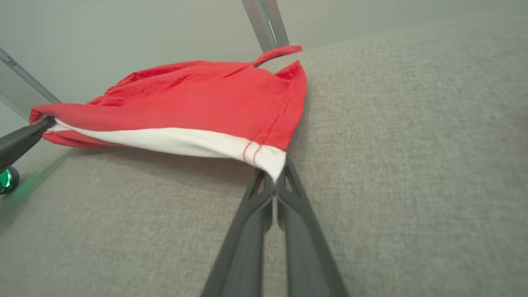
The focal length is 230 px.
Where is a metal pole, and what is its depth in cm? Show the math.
Pixel: (260, 10)
Edges: (246, 14), (277, 4)
Size in pixels = √((277 - 246)² + (14 - 4)²) = 33 px
Actual size ≈ 6.6 cm
Depth = focal length · actual size / size in pixels = 230 · 6.6 / 33 = 46.0 cm
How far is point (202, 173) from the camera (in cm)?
16.1
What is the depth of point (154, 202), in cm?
16.0
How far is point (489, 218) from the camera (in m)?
0.087
